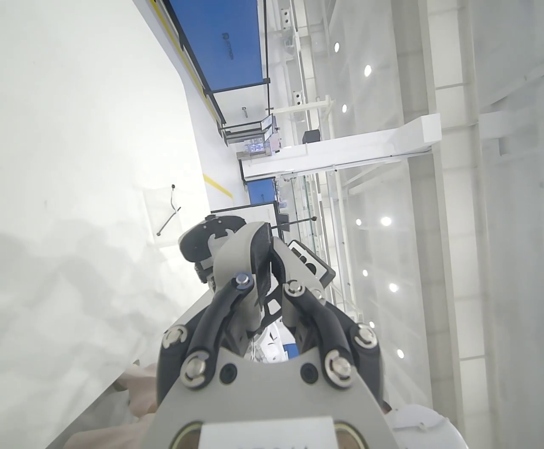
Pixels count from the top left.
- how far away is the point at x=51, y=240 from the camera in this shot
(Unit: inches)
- Approx. 6.5 in.
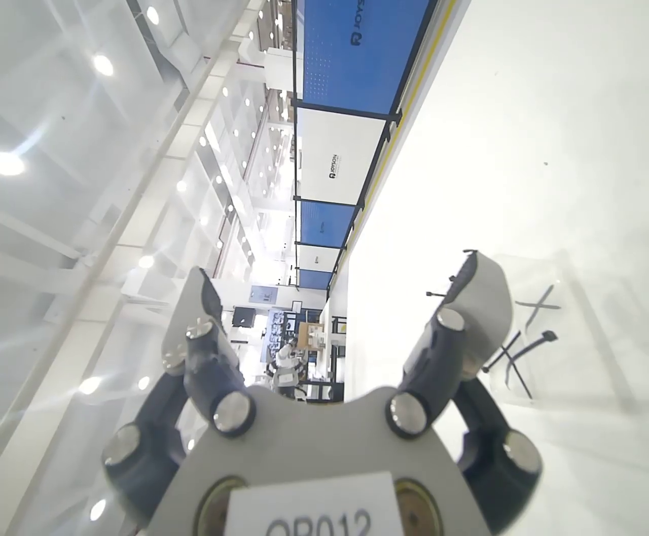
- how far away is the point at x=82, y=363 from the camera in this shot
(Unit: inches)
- Approx. 101.8 in.
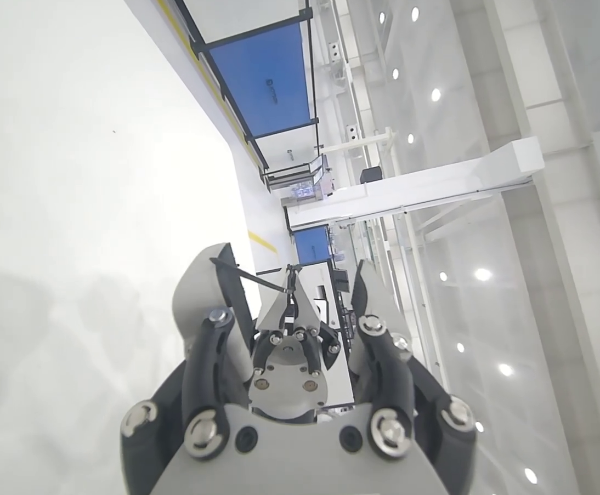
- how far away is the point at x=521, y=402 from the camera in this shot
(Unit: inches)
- Approx. 125.9 in.
